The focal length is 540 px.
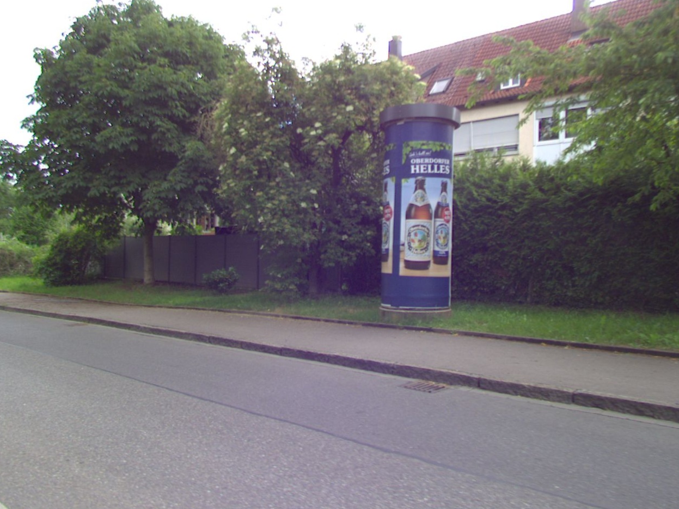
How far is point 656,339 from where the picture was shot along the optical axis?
25.7ft

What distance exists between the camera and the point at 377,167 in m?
12.5

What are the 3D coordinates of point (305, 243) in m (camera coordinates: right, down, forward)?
(-0.81, -0.25, 12.83)

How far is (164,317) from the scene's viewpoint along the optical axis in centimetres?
1317

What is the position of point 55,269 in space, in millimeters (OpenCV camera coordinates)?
(-12018, 635, 22821)

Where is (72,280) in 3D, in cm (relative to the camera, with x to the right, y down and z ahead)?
(-1165, 111, 2352)

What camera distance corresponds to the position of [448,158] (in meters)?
10.5

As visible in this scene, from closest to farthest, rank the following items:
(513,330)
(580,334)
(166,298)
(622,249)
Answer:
(580,334) < (513,330) < (622,249) < (166,298)

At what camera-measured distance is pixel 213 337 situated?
9817 millimetres

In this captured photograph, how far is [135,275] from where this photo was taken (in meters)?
23.7

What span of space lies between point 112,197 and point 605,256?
1626cm

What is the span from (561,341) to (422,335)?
2.32 meters

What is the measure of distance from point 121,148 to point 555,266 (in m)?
12.2

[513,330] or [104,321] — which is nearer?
[513,330]

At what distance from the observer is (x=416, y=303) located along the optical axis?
1032 cm

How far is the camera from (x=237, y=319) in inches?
490

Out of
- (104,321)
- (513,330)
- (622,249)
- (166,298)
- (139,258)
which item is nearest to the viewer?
(513,330)

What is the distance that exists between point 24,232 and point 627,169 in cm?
5530

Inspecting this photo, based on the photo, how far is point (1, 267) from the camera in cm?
2907

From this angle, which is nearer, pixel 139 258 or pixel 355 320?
pixel 355 320

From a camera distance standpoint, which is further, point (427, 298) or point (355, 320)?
point (355, 320)

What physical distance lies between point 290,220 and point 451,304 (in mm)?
4094

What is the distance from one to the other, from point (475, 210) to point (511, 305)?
7.45 feet
